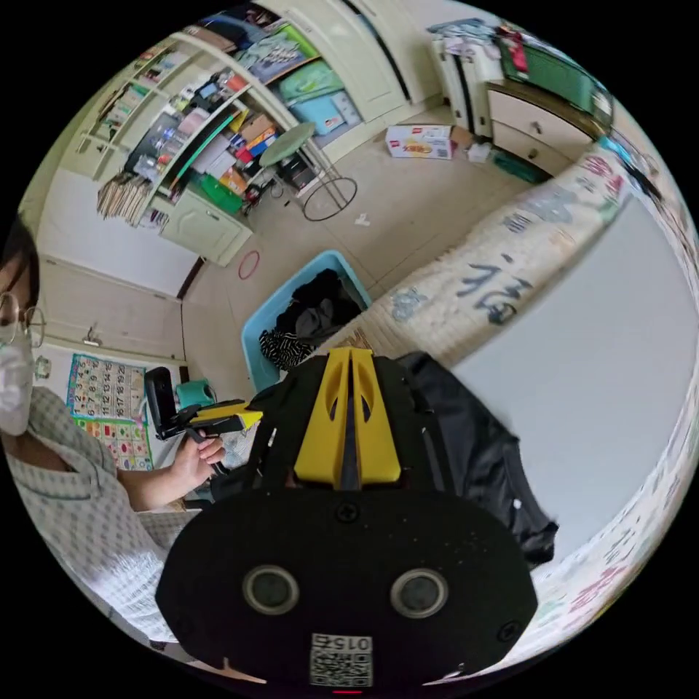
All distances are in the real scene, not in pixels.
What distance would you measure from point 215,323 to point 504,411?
201.9cm

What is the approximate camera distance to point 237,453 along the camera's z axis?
1.702ft

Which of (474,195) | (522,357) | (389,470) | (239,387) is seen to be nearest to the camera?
(389,470)

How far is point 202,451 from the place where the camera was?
0.244m

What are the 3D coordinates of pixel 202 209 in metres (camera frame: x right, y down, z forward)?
(-1.163, -1.143, 1.104)

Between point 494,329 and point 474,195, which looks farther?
point 474,195

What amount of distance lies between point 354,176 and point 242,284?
119.9 cm

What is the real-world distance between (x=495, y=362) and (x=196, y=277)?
2.900 meters

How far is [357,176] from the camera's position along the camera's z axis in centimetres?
113.4

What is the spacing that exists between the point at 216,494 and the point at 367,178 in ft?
6.084

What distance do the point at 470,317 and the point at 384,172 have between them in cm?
136.3

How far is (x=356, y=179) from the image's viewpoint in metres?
1.135

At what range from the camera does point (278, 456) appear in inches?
2.51

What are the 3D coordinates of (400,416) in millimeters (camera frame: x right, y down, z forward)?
(19, 23, 77)

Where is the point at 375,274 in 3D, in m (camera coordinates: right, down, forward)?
(0.116, -0.419, 1.006)

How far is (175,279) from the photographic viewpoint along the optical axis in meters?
1.912

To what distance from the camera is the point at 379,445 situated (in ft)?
0.222

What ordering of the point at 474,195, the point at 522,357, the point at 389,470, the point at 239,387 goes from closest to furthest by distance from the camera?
the point at 389,470 → the point at 522,357 → the point at 474,195 → the point at 239,387

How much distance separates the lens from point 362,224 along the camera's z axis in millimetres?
1073

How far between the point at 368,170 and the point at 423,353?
1498 mm

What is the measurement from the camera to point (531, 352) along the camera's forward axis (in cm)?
27.4

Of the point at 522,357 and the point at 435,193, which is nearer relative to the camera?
the point at 522,357

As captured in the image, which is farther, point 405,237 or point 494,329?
point 405,237
